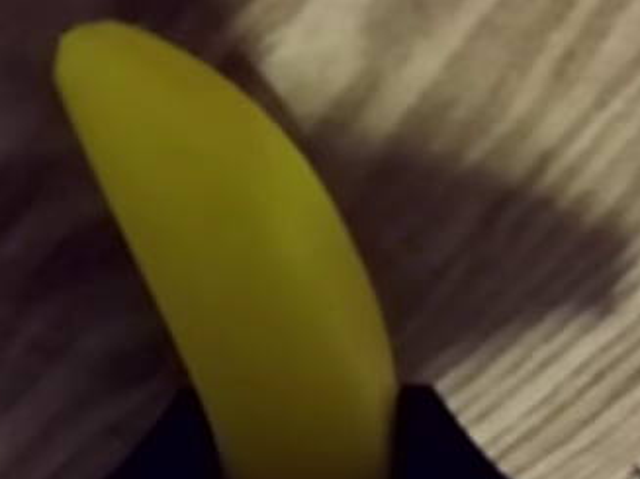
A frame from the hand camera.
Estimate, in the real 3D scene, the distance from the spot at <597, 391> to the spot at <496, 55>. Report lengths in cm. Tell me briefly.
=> About 7.4 centimetres.
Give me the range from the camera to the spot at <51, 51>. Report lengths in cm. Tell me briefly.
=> Roughly 11.2 centimetres from the viewpoint.
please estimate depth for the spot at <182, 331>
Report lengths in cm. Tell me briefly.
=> Its depth is about 10.0 centimetres.
